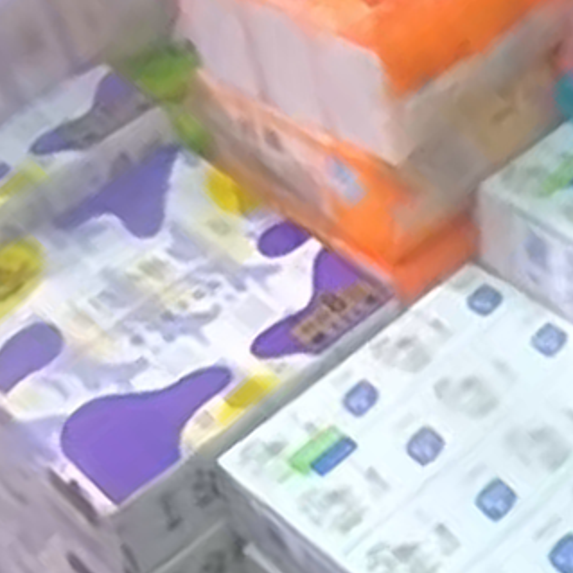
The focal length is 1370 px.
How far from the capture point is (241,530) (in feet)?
3.41

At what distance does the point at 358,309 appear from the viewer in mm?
1037

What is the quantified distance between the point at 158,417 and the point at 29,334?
0.460 feet

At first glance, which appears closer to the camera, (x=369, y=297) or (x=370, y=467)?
(x=370, y=467)

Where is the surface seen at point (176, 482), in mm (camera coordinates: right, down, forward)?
(-76, 136, 967)

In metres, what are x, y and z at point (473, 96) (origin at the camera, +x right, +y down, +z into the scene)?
(0.142, -0.145, 1.034)

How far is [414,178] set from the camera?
1004 millimetres

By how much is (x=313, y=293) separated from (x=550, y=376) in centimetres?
20.1

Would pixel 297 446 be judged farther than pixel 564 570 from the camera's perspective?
Yes

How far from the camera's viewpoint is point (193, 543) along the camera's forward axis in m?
1.02

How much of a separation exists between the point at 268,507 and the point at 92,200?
339 millimetres

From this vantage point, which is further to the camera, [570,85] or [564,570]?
[570,85]

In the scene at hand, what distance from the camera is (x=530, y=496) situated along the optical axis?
35.50 inches

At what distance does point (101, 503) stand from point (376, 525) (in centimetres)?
19.7

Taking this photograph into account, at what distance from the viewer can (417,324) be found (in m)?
1.03

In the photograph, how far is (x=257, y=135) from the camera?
1099 mm

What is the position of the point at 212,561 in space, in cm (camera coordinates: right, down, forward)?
(-5.5, 20.8, 104.9)

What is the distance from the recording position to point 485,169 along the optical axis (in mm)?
1014

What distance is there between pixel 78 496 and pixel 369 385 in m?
0.22

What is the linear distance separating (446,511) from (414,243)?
22.9cm

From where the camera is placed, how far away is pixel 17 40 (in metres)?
1.20
